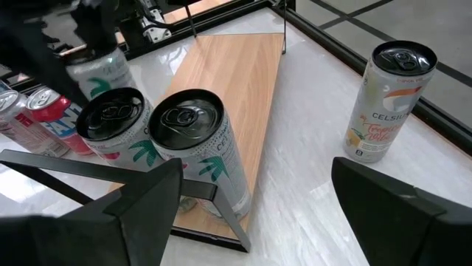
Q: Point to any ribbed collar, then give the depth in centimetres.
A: I'd need a view that shows the ribbed collar, and this one doesn't.
